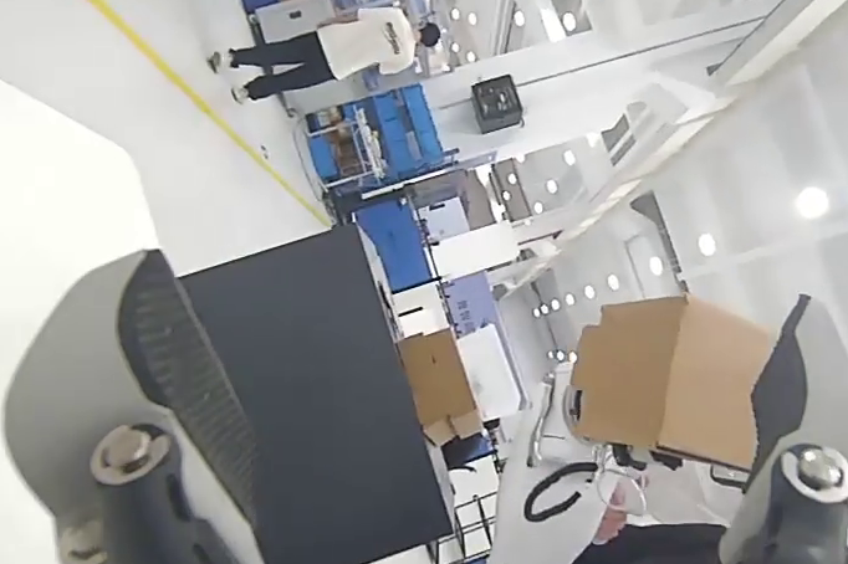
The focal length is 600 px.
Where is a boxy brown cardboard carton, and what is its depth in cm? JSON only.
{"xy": [664, 373], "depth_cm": 30.7}
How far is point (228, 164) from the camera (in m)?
3.729
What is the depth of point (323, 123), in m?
6.410
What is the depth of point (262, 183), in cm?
448.5
